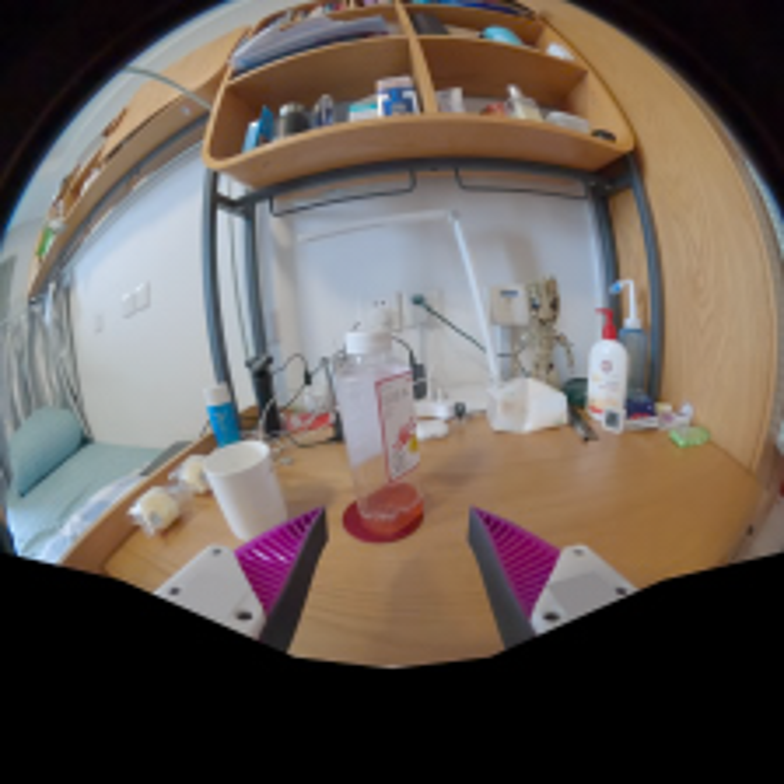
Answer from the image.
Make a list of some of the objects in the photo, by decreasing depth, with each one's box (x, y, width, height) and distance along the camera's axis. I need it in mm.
- Groot figurine: [522, 276, 52, 112]; 518 mm
- white tissue box: [486, 378, 81, 56]; 464 mm
- clear plastic bottle: [609, 280, 39, 119]; 451 mm
- blue bottle: [203, 385, 39, 63]; 447 mm
- white pump bottle: [588, 308, 38, 112]; 421 mm
- red round coaster: [343, 500, 81, 42]; 308 mm
- white cup: [203, 441, 84, 101]; 251 mm
- clear plastic bottle: [336, 332, 88, 204]; 242 mm

